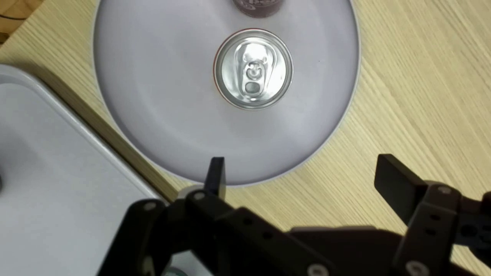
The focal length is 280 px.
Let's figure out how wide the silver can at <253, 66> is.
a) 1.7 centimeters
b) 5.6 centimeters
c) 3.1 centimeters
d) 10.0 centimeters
b) 5.6 centimeters
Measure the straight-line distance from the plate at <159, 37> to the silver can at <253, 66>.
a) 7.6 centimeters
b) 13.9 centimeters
b) 13.9 centimeters
